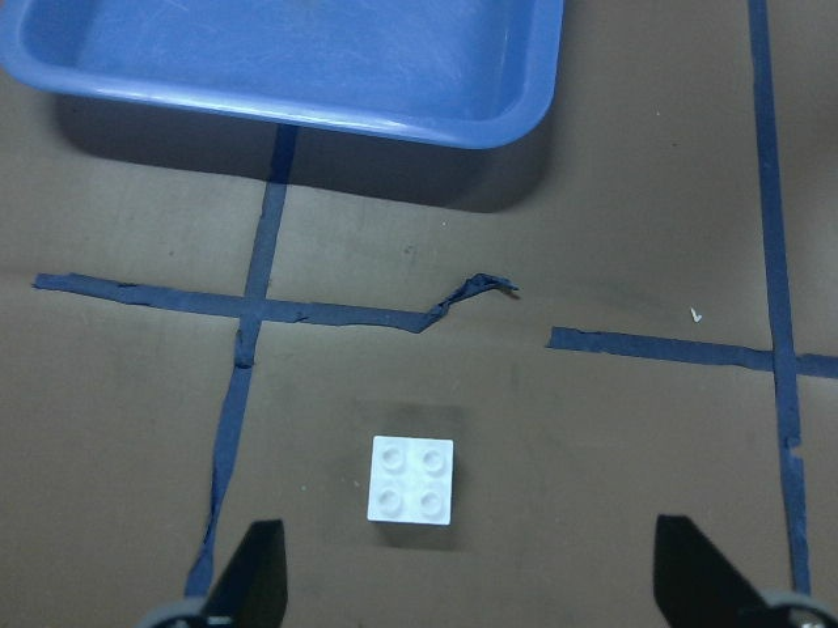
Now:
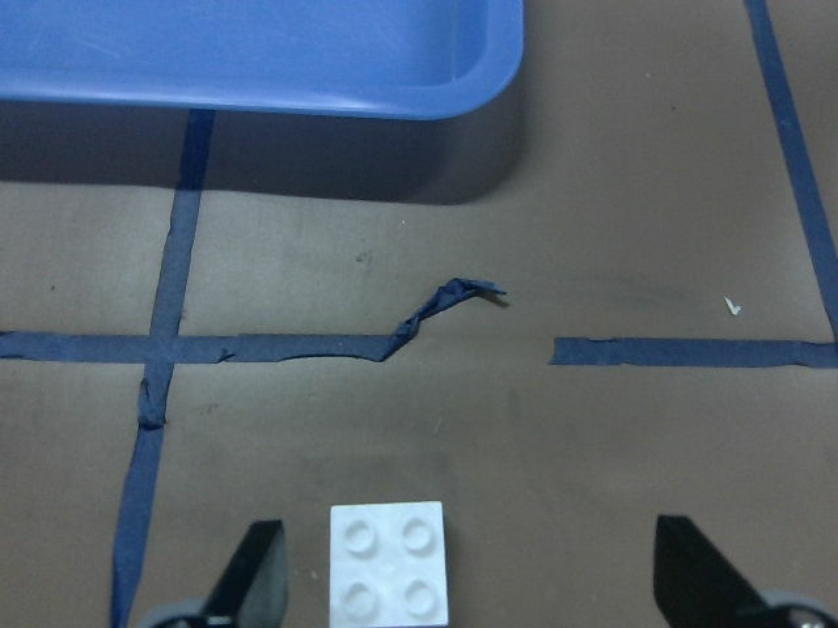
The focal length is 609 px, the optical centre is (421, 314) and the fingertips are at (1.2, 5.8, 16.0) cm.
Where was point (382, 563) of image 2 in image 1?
[407, 478]
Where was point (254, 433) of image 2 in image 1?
[319, 378]
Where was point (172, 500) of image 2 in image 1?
[257, 421]
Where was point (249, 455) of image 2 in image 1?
[314, 394]
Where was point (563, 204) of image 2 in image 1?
[573, 220]
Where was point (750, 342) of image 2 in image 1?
[705, 344]
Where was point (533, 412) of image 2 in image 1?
[529, 382]
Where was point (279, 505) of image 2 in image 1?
[335, 432]
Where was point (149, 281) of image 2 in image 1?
[245, 255]
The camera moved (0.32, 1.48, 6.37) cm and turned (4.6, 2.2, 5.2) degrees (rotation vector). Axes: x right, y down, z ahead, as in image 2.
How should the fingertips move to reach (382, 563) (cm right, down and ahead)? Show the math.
Match in image 1: (407, 478)
Lens distortion: small
With the camera's turn undone = (407, 478) rotated by (-4.6, -2.2, -5.2) degrees = (401, 534)
Parallax in y = 534 - 563 = -29 px
Pixels from centre = 534 - 314 = 220 px
Depth = (focal length * move down - pixels from centre * move ahead) / parallax = (609 * 1.48 - 220 * 6.37) / (-29) = (901.32 - 1401.4) / (-29) = -500.08 / (-29) = 17.2 cm
Right of the camera = (x - centre x) * depth / focal length = (382 - 421) * 17.2 / 609 = -1.1 cm
Down from the camera = (y - centre y) * depth / focal length = (563 - 314) * 17.2 / 609 = 7.0 cm
Offset = (right, down, depth) - fingertips = (-1.1, 7.0, 17.2) - (1.2, 5.8, 16.0) = (-2.3, 1.2, 1.2) cm
Is that point where the fingertips would close? maybe
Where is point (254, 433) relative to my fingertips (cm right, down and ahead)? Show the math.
Match in image 1: (319, 378)
Lens distortion: small
With the camera's turn undone = (319, 378) rotated by (-4.6, -2.2, -5.2) degrees = (302, 439)
Parallax in x = 302 - 254 = 48 px
Pixels from centre = 302 - 421 = -119 px
Depth = (focal length * move right - pixels from centre * move ahead) / parallax = (609 * 0.32 - (-119) * 6.37) / 48 = (194.88 - (-758.03)) / 48 = 952.91 / 48 = 19.9 cm
Right of the camera = (x - centre x) * depth / focal length = (254 - 421) * 19.9 / 609 = -5.5 cm
Down from the camera = (y - centre y) * depth / focal length = (433 - 314) * 19.9 / 609 = 3.9 cm
Offset = (right, down, depth) - fingertips = (-5.5, 3.9, 19.9) - (1.2, 5.8, 16.0) = (-6.7, -1.9, 3.9) cm
Is that point where the fingertips would close? no
